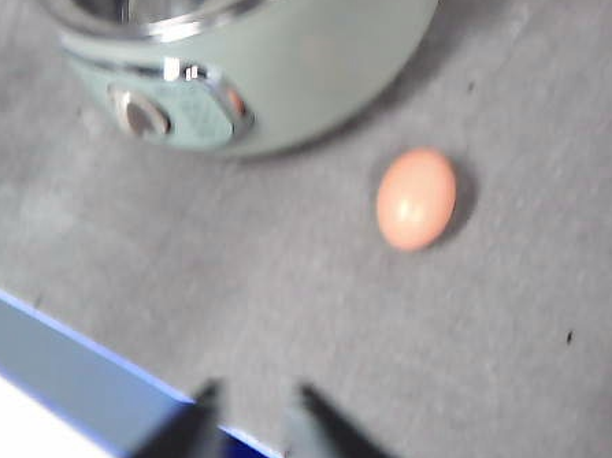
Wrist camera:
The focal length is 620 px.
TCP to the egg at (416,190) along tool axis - 220mm
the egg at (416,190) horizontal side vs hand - Right
